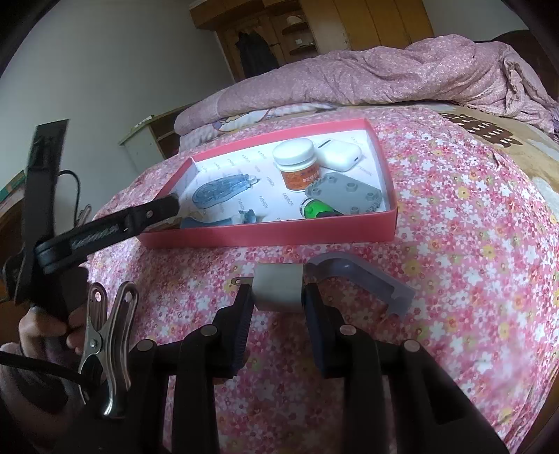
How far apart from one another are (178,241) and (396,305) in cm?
20.7

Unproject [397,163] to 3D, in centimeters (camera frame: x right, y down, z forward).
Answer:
(13.0, -7.9, 20.3)

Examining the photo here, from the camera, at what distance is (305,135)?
0.887 feet

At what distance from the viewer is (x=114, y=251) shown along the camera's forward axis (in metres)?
0.29

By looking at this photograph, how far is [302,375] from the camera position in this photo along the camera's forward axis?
10.9 centimetres

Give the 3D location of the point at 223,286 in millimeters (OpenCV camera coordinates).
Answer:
(-47, 42, 171)

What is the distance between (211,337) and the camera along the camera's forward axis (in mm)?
73

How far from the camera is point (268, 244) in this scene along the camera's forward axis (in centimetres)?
18.1

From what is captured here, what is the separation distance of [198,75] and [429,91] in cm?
280.8

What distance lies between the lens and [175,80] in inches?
68.73

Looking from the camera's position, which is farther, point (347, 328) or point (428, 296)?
point (428, 296)

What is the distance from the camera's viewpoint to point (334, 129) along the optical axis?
0.25 meters

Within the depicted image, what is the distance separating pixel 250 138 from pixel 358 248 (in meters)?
0.23

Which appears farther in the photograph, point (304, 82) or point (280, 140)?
point (304, 82)

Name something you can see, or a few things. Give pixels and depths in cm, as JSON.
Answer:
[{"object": "plug", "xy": [278, 286], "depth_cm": 11.6}]

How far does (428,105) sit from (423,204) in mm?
607

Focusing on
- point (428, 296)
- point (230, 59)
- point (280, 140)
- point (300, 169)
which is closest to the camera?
point (428, 296)

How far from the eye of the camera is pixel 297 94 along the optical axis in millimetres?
644
